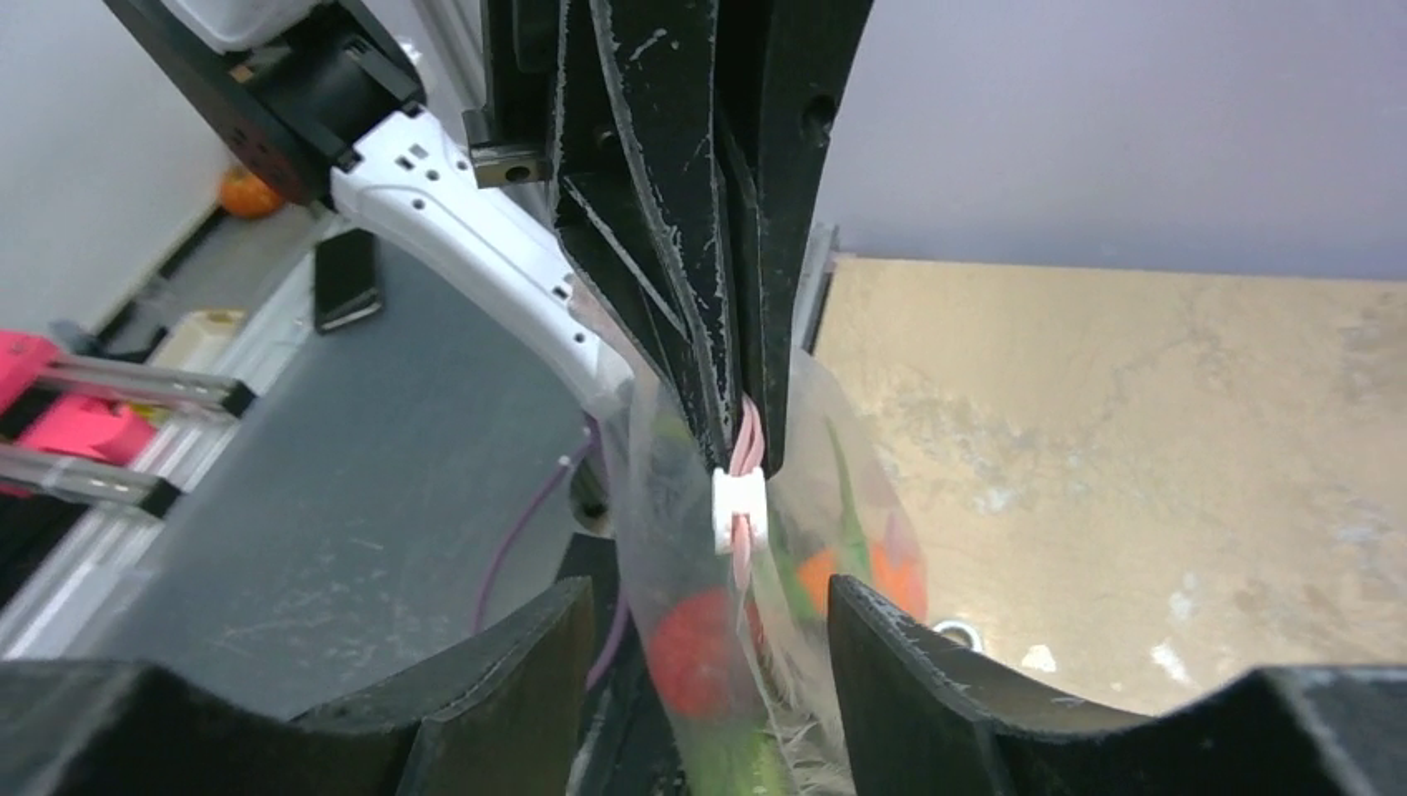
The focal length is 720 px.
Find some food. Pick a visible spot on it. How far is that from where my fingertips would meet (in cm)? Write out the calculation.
Where the fingertips would meet: pixel (704, 585), depth ≈ 14.6 cm
Food: pixel (246, 199), depth ≈ 252.3 cm
Ahead = object depth − fingertip depth = 252.3 − 14.6 = 237.7 cm
Right of the fingertips ≈ -166.1 cm
Down from the fingertips ≈ -77.0 cm
Straight-line distance = √(ahead² + right² + down²) = √(237.7² + (-166.1)² + (-77.0)²) = 300.0 cm
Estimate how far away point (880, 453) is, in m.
0.53
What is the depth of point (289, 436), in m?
0.65
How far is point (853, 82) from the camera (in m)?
0.56
